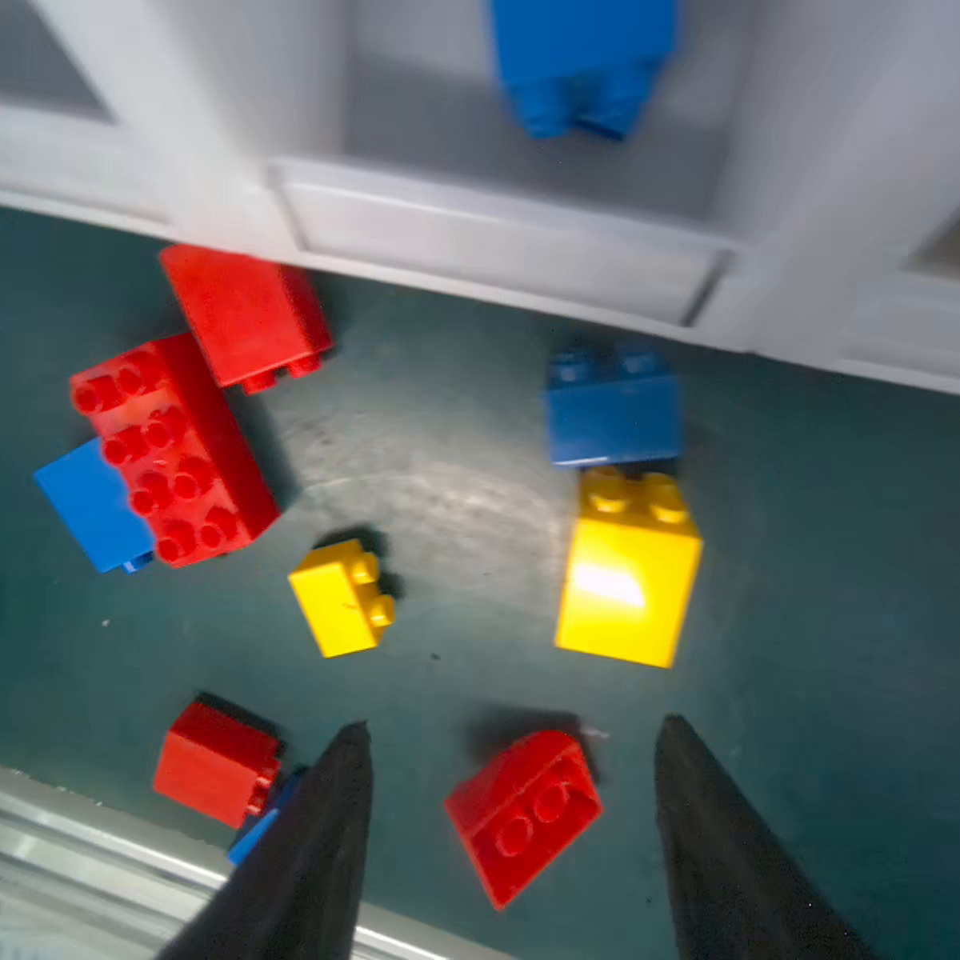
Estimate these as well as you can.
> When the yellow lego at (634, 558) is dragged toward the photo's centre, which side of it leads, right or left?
Left
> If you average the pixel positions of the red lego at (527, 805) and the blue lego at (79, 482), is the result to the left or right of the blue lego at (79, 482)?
Right
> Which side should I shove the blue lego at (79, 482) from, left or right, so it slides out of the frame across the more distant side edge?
Left
